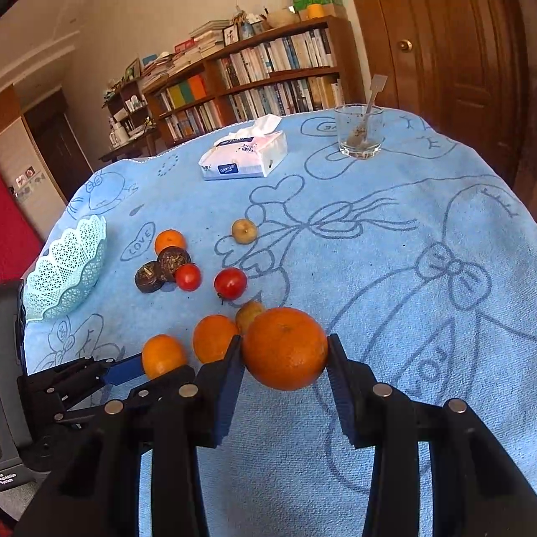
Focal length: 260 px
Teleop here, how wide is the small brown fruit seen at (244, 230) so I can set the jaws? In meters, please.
0.028 m
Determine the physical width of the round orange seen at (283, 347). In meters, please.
0.037 m
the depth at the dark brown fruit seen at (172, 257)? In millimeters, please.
248 mm
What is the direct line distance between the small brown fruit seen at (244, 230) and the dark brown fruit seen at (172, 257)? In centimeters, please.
8.0 cm
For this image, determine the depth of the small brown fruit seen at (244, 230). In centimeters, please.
26.3 cm
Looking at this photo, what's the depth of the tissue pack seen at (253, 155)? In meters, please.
0.343 m
